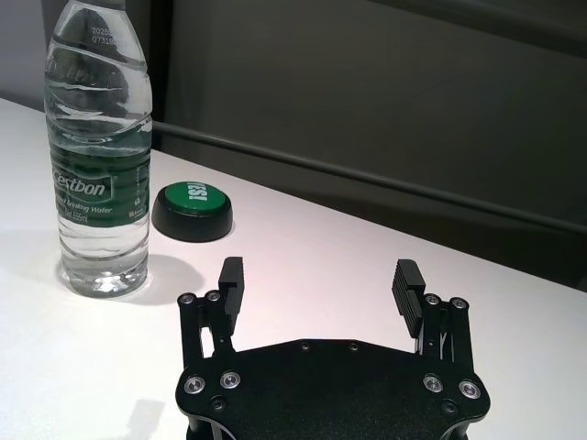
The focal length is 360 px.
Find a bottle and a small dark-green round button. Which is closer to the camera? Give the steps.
Bottle: at (98, 101), depth ≈ 20.4 cm
Small dark-green round button: at (193, 211), depth ≈ 36.9 cm
Depths: 20.4 < 36.9
Closer: bottle
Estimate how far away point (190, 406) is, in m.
0.096
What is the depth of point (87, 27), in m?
0.194
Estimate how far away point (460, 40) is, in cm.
85.3
